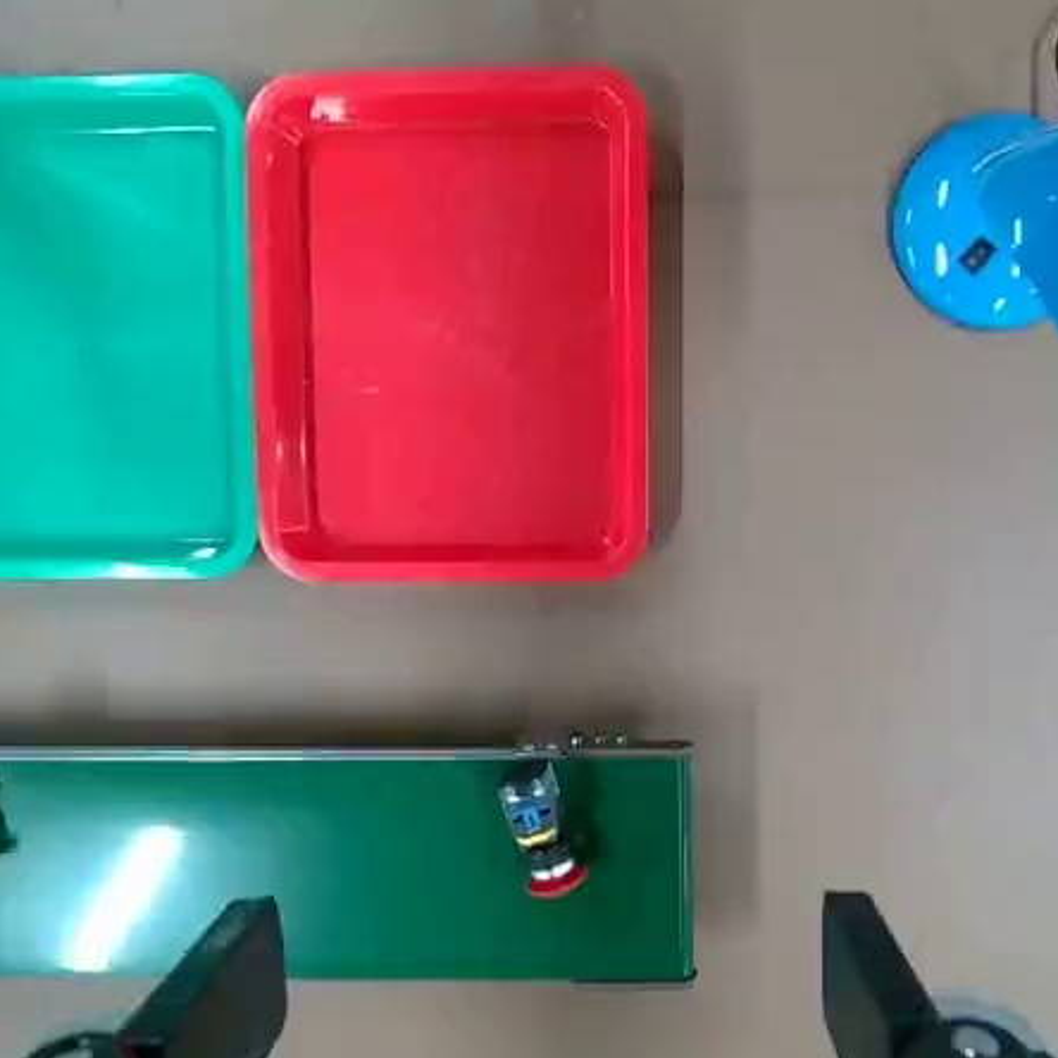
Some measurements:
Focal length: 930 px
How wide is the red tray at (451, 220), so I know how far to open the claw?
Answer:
25.8 cm
